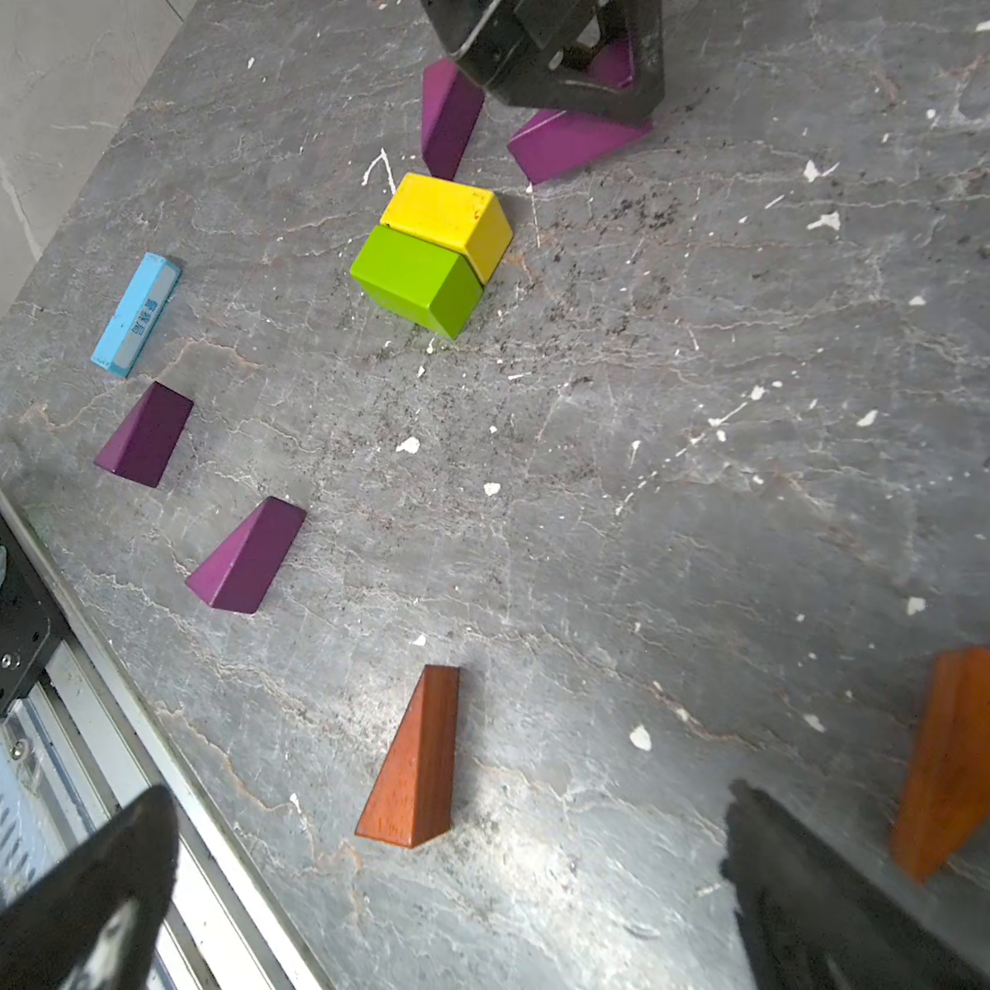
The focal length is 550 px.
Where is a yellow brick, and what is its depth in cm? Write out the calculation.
Position in the image: (438, 211)
Edges: (399, 186), (505, 249)
Span in pixels = sqrt((505 - 399)^2 + (249 - 186)^2) = 123 px
Physical span: about 6.4 cm
Depth = focal length * physical span / span in pixels = 550 * 6.4 / 123 = 28.6 cm
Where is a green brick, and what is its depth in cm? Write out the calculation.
Position in the image: (417, 276)
Edges: (360, 252), (475, 306)
Span in pixels = sqrt((475 - 360)^2 + (306 - 252)^2) = 127 px
Physical span: about 6.6 cm
Depth = focal length * physical span / span in pixels = 550 * 6.6 / 127 = 28.6 cm
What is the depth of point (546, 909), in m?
0.200
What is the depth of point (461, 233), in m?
0.263
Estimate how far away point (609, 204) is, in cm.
26.9
